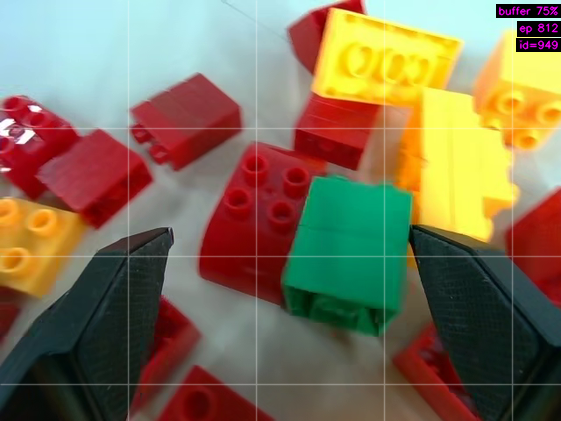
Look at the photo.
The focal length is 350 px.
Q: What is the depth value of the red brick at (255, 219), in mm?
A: About 111 mm
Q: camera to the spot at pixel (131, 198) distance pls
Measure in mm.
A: About 137 mm
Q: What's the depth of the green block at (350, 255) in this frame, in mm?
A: About 94 mm
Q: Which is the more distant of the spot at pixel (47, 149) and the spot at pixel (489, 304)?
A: The spot at pixel (47, 149)
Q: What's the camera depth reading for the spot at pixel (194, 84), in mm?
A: About 150 mm
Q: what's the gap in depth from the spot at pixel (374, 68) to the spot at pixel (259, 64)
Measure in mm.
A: About 50 mm
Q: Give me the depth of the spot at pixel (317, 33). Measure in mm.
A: About 149 mm
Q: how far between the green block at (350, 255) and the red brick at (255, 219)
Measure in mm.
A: About 33 mm
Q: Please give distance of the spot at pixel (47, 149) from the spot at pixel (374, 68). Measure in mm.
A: About 129 mm
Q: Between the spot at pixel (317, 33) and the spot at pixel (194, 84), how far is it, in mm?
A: About 58 mm
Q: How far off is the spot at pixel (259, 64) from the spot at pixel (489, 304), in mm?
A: About 154 mm
